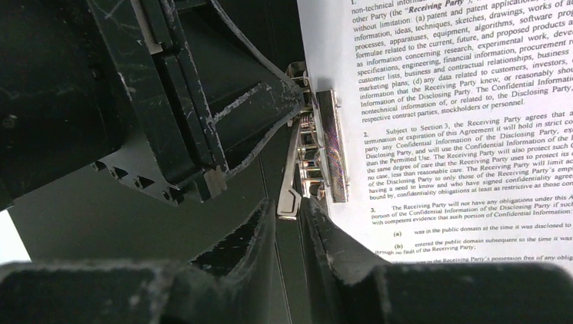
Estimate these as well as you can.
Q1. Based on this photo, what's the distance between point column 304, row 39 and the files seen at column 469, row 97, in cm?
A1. ~9.2 centimetres

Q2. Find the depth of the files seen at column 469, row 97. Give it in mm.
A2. ~172 millimetres

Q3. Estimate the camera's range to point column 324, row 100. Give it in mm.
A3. ~186 millimetres

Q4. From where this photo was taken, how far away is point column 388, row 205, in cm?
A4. ~20.2 centimetres

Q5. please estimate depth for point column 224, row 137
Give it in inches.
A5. ~5.3 inches

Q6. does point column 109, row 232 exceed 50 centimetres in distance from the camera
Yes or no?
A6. No

